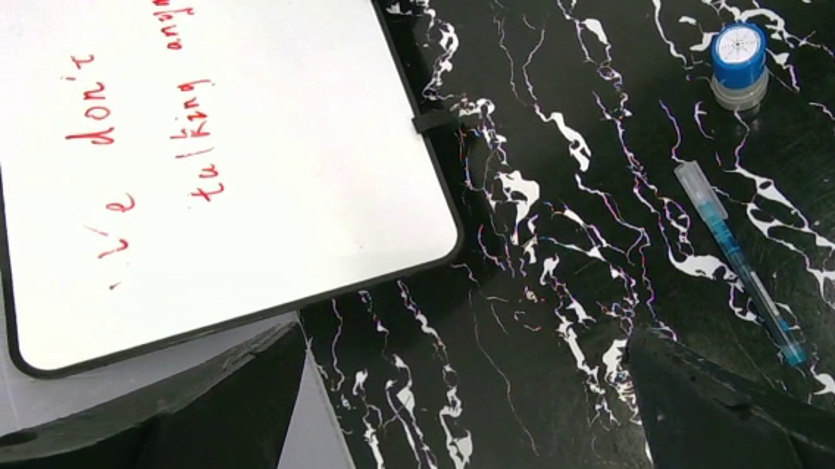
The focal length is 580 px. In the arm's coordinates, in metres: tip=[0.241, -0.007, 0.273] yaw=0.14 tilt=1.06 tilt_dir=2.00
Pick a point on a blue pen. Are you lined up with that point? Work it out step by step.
Blue pen: at (735, 263)
Where the gripper would land if lowered straight down: (647, 335)
Offset right in the image ≈ 0.057 m
Offset up in the image ≈ 0.046 m
Image right, in the arm's axes = (cos(yaw), sin(yaw)) = (cos(0.14), sin(0.14)) = (0.990, 0.140)
Image up, in the arm's axes = (-sin(yaw), cos(yaw)) = (-0.140, 0.990)
Move = offset right · image right + offset up · image up = 0.057 · (0.990, 0.140) + 0.046 · (-0.140, 0.990) = (0.050, 0.054) m
Target = tip + move = (0.241, -0.007) + (0.050, 0.054) = (0.291, 0.047) m
Length of the move = √(0.050² + 0.054²) = 0.074 m
Lined up (within 0.02 m)? 0.074 ≥ 0.02, so no
